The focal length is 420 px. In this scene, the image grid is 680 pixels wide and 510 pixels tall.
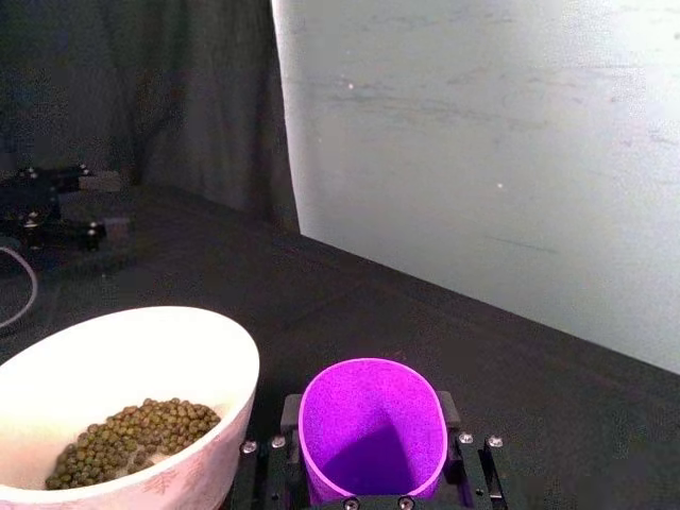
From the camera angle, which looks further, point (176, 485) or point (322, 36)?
point (322, 36)

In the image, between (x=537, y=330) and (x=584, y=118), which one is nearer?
(x=537, y=330)

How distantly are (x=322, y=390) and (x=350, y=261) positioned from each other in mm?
337

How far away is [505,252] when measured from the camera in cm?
69.2

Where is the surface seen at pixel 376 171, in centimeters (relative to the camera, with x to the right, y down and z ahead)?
(7.3, -16.5, 82.1)

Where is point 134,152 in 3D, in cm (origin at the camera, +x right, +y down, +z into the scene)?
(-40.0, -20.1, 81.2)

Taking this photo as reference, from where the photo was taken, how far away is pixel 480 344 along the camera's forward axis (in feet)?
1.164

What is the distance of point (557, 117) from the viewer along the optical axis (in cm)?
57.7

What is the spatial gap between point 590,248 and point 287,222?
1.838 feet

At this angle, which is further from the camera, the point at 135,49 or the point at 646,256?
the point at 135,49

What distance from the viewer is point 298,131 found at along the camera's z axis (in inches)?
36.97

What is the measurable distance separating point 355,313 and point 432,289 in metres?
0.089

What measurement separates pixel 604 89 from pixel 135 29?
751mm

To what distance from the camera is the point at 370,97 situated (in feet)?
2.550

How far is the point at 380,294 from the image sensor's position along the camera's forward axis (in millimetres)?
426

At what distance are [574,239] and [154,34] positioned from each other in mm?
792

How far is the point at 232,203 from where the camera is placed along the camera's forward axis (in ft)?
3.042

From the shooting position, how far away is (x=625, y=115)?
0.524 meters

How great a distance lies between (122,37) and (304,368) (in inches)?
27.71

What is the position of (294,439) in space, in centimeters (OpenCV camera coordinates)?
(-1.5, 6.3, 14.3)

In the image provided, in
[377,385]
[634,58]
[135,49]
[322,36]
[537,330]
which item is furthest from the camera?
[322,36]

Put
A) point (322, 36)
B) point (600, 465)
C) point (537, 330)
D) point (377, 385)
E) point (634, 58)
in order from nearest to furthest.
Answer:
point (377, 385), point (600, 465), point (537, 330), point (634, 58), point (322, 36)

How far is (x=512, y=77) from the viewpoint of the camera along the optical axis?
600mm
